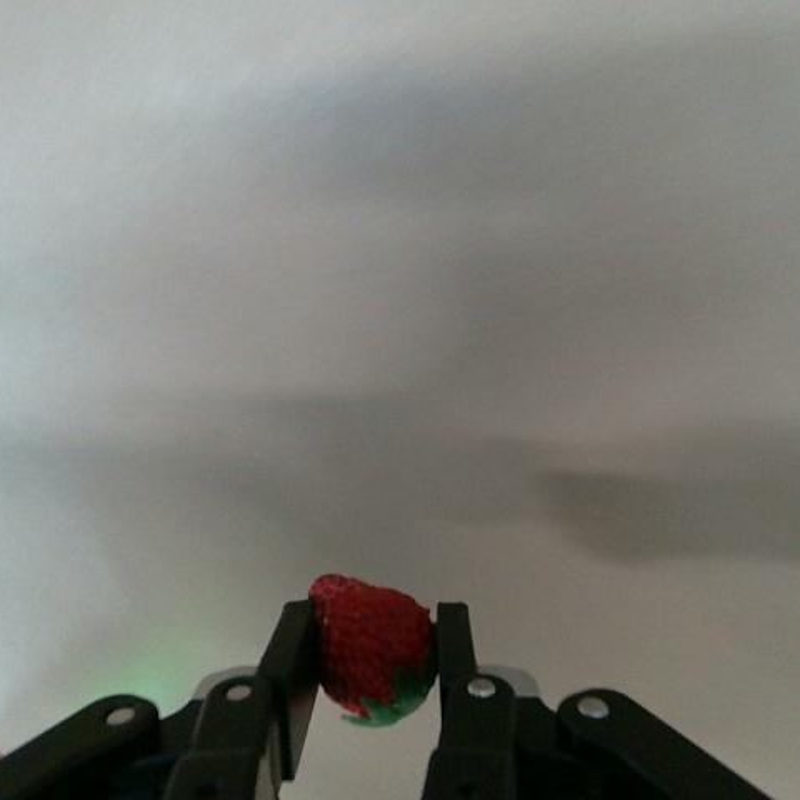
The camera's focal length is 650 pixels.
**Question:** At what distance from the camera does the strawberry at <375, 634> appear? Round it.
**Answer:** 14 cm.

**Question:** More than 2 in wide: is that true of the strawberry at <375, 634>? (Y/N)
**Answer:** N.

